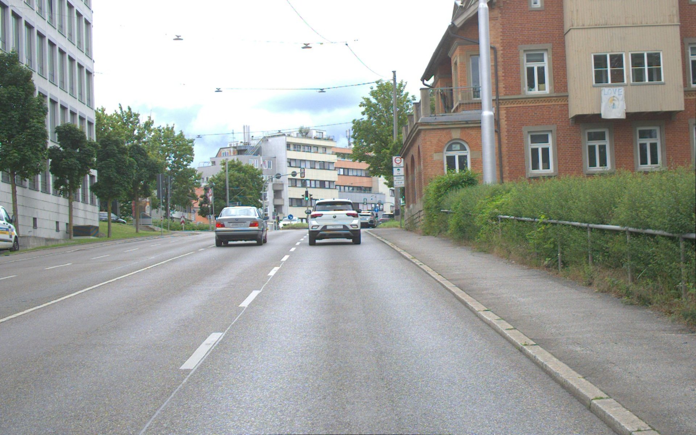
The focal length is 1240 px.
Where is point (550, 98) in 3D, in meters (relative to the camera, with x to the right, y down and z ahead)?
(8.33, -4.65, 50.51)

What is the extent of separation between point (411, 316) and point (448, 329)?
4.92 feet

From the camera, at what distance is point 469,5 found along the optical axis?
62269 mm

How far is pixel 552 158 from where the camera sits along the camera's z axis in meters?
50.6

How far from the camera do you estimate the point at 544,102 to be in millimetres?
50515

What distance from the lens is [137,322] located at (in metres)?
15.5

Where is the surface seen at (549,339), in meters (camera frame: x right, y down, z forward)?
(2.03, 1.25, 12.41)

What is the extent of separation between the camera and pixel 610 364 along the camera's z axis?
34.6 feet

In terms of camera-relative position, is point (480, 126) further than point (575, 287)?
Yes

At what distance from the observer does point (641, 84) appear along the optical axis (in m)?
49.2

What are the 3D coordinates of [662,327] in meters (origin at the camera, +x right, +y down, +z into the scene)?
(3.31, 1.19, 12.99)

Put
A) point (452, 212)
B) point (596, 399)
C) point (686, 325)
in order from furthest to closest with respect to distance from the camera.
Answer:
point (452, 212), point (686, 325), point (596, 399)

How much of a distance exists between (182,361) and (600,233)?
8.95 metres

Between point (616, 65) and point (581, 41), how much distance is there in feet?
7.70

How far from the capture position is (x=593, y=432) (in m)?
8.08

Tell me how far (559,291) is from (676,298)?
11.4ft

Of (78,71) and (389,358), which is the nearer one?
(389,358)

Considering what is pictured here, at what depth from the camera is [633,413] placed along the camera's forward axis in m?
8.29

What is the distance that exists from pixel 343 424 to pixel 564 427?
149 cm

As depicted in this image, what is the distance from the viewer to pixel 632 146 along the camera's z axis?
5040 cm

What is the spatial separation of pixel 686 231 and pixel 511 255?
527 inches

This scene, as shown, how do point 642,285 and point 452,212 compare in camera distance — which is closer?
point 642,285

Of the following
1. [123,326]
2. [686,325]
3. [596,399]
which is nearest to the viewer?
[596,399]
